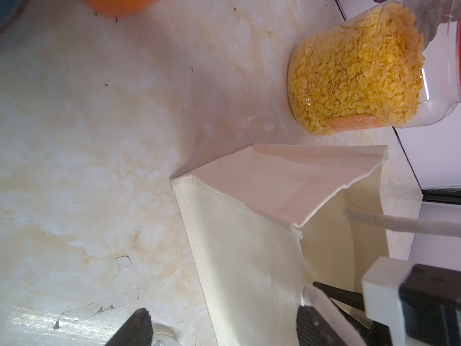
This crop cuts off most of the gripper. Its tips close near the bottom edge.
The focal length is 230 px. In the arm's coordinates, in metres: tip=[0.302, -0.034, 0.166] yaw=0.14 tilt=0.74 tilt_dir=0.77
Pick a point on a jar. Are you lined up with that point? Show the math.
Jar: at (418, 57)
Spot straight below the gripper: (124, 243)
Error right in the picture ≈ 0.242 m
Error up in the picture ≈ 0.167 m
Picture right, in the arm's axes = (cos(yaw), sin(yaw)) = (cos(0.14), sin(0.14)) = (0.990, 0.140)
Picture up, in the arm's axes = (-sin(yaw), cos(yaw)) = (-0.140, 0.990)
Move = error right · picture right + error up · picture up = 0.242 · (0.990, 0.140) + 0.167 · (-0.140, 0.990) = (0.216, 0.199) m
Goal = tip + move = (0.302, -0.034) + (0.216, 0.199) = (0.518, 0.165) m
Distance to move = √(0.216² + 0.199²) = 0.294 m
Lined up (within 0.02 m)? 0.294 ≥ 0.02, so no
